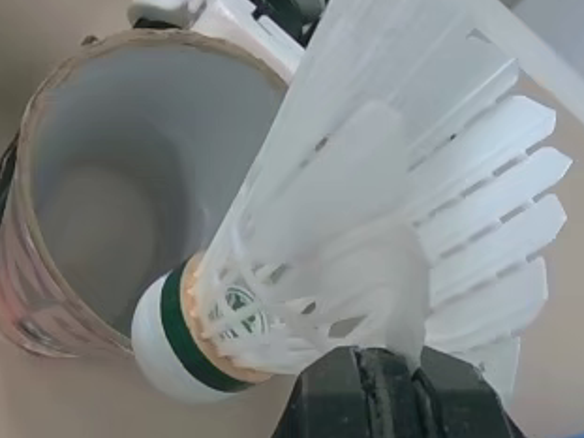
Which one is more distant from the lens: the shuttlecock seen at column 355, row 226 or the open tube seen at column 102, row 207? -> The open tube
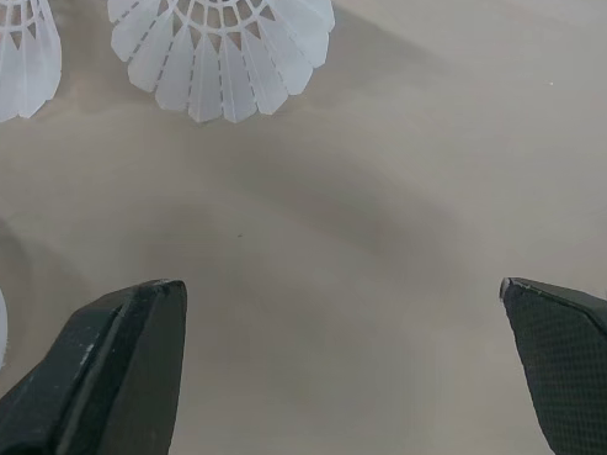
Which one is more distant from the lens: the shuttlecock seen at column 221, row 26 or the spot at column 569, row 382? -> The shuttlecock seen at column 221, row 26
